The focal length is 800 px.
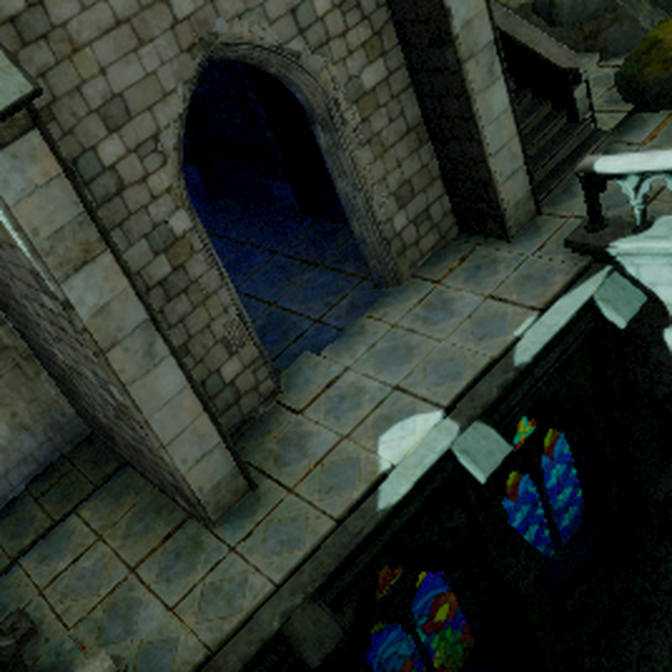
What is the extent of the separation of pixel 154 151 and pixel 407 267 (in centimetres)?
520

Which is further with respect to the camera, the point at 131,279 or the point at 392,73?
the point at 392,73

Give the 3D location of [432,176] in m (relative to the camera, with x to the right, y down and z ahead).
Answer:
(1.48, -2.64, 13.37)

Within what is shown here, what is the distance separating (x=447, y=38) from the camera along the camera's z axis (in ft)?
37.6

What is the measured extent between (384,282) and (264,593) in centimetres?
576

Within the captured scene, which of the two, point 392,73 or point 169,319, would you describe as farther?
point 392,73

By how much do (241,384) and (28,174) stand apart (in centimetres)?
497

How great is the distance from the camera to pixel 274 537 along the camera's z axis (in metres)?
10.3

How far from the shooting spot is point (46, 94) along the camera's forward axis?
28.4 ft

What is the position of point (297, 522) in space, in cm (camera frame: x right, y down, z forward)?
(-56, 235, 1033)

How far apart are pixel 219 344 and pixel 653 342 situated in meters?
6.61

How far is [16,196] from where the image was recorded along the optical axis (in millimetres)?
7709

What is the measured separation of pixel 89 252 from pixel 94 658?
4.21 metres

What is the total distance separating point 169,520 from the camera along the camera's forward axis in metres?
11.0

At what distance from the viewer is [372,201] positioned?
12.6 m

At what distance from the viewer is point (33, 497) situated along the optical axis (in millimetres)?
12290

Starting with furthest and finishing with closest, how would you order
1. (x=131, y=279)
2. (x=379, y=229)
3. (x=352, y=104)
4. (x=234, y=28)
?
(x=379, y=229) → (x=352, y=104) → (x=234, y=28) → (x=131, y=279)

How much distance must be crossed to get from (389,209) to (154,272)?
4313 millimetres

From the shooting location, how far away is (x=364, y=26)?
38.0 ft

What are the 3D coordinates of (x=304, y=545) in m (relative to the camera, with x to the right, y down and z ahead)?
(-0.45, 2.55, 10.02)

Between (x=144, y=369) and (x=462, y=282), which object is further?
(x=462, y=282)

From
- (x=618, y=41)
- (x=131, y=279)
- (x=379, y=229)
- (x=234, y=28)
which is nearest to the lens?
(x=131, y=279)

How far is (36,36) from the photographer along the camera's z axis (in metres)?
8.42
